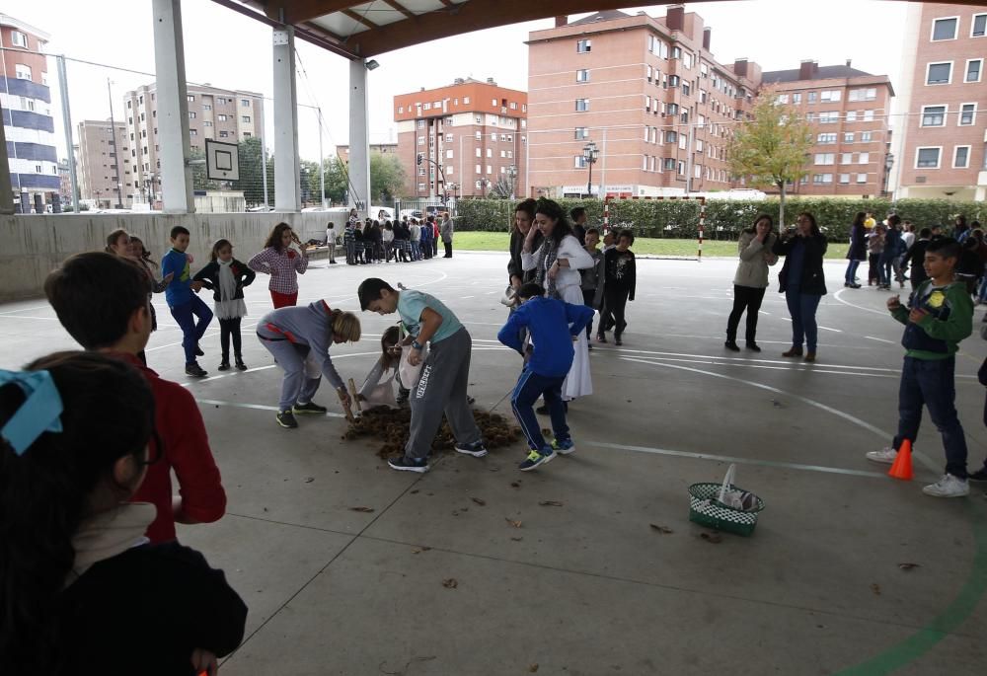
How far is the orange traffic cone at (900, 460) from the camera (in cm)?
473.0
